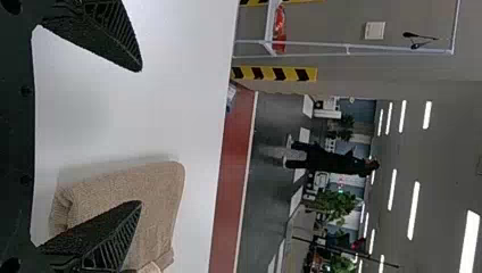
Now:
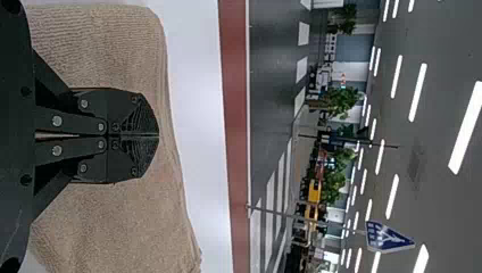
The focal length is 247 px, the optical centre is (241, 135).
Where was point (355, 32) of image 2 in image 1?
[352, 140]
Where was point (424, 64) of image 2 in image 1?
[417, 182]
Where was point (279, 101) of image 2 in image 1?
[276, 197]
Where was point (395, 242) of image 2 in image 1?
out of view
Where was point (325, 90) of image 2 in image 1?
[322, 192]
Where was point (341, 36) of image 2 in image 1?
[339, 142]
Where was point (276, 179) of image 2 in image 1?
out of view
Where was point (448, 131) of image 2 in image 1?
[449, 259]
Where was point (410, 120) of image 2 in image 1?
[409, 238]
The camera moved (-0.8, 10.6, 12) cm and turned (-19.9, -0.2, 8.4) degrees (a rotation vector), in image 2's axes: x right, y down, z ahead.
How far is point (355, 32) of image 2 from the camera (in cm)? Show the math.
Match in image 1: (352, 140)
Lens distortion: small
Corrected for the turn = (352, 140) rotated by (19.9, 0.2, -8.4) degrees = (354, 33)
Disparity in x = 354 - 355 = -1 px, too small to triangulate
Estimated depth ≈ 1200.8 cm
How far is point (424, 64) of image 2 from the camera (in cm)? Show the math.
Match in image 1: (417, 182)
Lens distortion: small
Corrected for the turn = (417, 182) rotated by (19.9, 0.2, -8.4) degrees = (419, 69)
Disparity in x = 419 - 424 = -5 px, too small to triangulate
Estimated depth ≈ 506.5 cm
